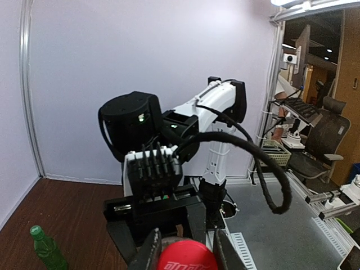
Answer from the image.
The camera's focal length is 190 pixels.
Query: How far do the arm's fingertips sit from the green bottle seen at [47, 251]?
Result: 42.7cm.
